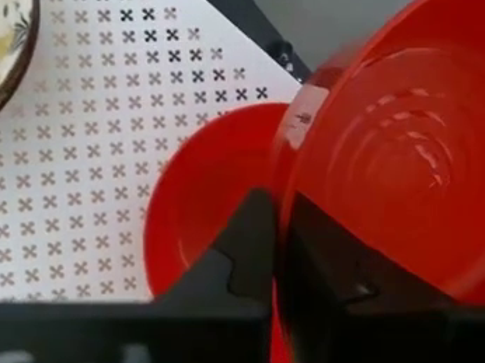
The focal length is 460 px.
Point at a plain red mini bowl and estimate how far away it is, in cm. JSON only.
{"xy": [216, 168], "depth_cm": 22.6}
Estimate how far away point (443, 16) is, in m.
0.13
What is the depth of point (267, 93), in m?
0.26
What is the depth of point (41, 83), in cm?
22.9
